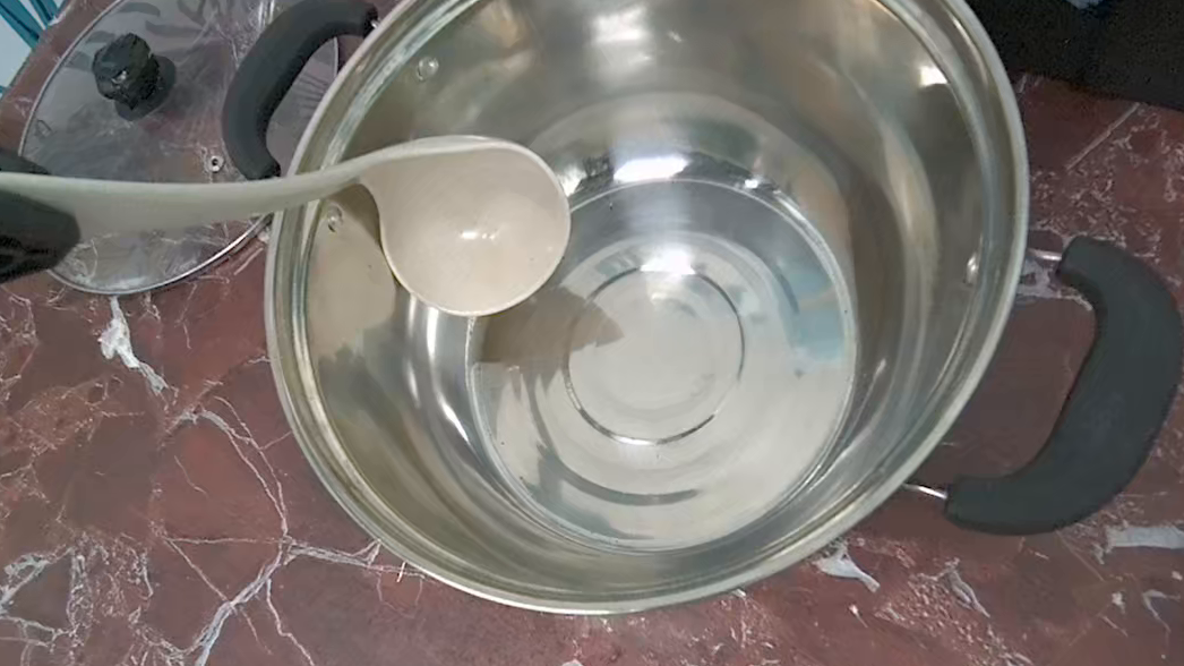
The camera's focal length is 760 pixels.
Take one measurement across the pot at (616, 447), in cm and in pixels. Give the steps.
True size ≈ 25.2 cm
Opposite edges: (276, 383), (1016, 112)
Apparent size = √((1016 - 276)² + (383 - 112)²) = 788 px
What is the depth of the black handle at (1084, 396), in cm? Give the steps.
True size ≈ 7.6 cm
Opposite edges: (1017, 534), (1148, 267)
Apparent size = √((1148 - 1017)² + (534 - 267)²) = 297 px
Distance from the camera = focal length × true size / apparent size = 760 × 7.6 / 297 = 19.4 cm
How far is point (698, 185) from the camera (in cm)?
37.2
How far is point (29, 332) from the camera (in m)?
0.48
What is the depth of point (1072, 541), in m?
0.30
